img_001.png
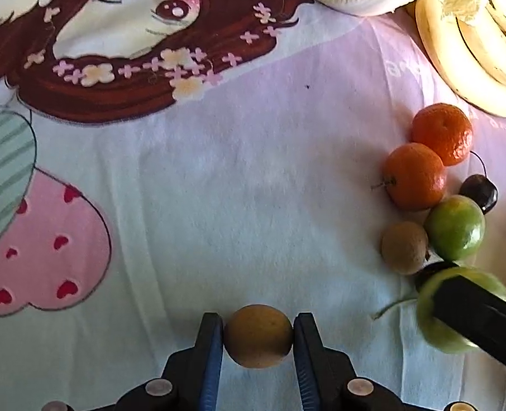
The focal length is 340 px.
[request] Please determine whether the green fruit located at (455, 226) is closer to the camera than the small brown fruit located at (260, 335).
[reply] no
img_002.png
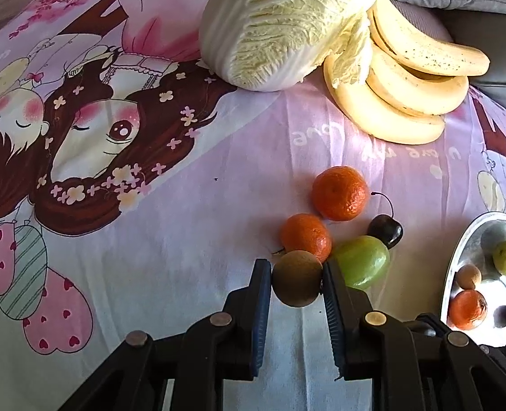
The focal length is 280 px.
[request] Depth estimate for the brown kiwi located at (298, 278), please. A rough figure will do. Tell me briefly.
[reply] The depth is 118 mm.
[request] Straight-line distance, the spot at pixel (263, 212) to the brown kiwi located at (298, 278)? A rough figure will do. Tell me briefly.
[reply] Straight line: 82 mm.
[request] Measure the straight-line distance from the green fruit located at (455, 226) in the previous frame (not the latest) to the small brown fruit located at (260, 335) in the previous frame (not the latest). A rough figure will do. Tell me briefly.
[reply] Around 110 mm, point to point.
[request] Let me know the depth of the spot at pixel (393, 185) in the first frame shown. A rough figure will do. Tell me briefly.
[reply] I'd estimate 168 mm.
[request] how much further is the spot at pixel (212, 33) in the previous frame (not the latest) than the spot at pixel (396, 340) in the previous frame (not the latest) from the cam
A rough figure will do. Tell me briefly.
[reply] 28 mm more distance.
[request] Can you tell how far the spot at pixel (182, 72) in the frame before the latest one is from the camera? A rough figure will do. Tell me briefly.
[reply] Roughly 164 mm.
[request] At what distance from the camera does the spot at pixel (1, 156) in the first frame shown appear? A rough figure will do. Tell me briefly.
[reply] 123 mm or so.
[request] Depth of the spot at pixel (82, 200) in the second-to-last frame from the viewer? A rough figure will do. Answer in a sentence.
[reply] The spot at pixel (82, 200) in the second-to-last frame sits about 129 mm away.
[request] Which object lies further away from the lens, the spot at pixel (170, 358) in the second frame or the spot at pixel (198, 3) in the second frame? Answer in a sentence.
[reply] The spot at pixel (198, 3) in the second frame is deeper.
